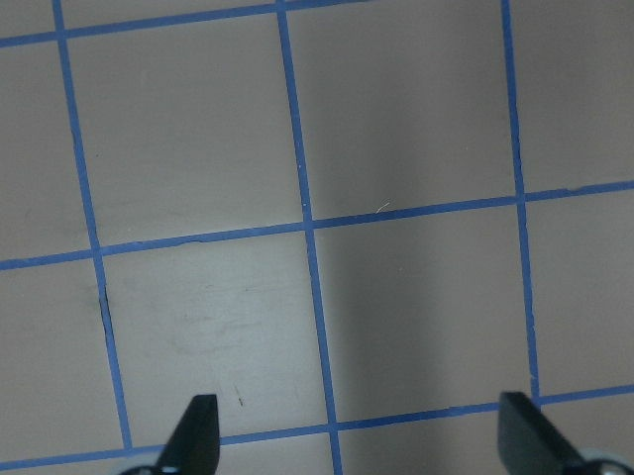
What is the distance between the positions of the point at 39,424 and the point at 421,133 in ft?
1.824

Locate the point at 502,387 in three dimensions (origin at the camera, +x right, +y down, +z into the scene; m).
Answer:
(0.212, 0.177, 0.537)

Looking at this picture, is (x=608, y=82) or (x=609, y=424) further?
(x=609, y=424)

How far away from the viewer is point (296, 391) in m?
0.535

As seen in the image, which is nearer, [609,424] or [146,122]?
[146,122]

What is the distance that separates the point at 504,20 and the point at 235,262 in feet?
1.321

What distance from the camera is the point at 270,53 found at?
50.3 cm

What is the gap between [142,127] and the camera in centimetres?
50.7

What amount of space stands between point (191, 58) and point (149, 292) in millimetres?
265

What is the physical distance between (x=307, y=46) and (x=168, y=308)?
333 millimetres

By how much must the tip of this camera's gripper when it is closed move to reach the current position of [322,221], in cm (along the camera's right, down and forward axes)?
(-1.1, -7.6, 35.9)

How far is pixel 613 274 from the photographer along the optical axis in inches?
20.79

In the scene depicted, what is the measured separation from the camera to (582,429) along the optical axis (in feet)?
1.780

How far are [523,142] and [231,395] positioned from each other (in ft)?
1.449

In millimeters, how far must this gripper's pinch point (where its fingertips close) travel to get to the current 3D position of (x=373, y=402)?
403

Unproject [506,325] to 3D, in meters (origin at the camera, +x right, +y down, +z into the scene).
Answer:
(0.215, 0.103, 0.531)

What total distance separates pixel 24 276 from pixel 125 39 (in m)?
0.290

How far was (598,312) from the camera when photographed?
0.531 meters

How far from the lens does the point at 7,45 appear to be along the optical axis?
49.8 centimetres

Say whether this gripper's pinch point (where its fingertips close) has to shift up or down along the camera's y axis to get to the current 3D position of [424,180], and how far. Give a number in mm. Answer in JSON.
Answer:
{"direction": "up", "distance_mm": 122}

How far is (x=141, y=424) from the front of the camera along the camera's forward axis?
1.757ft

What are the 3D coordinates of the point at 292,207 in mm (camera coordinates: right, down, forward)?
(-32, -33, 517)

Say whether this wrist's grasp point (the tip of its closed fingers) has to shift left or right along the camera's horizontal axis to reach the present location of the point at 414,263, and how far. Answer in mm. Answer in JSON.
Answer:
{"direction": "right", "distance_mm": 95}

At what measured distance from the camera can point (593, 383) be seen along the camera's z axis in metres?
0.538
